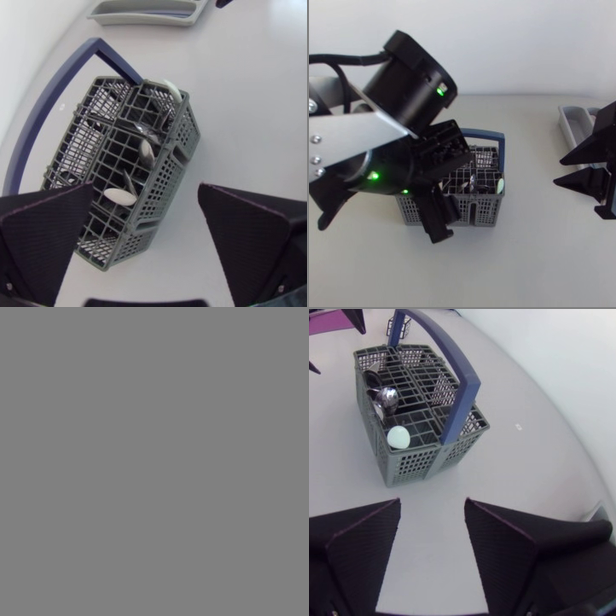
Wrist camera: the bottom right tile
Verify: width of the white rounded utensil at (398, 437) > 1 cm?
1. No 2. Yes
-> 2
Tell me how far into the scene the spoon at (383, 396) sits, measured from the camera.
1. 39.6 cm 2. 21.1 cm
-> 2
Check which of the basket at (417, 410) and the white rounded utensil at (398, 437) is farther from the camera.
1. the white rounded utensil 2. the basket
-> 2
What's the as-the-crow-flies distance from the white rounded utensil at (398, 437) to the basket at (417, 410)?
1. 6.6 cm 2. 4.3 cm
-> 1
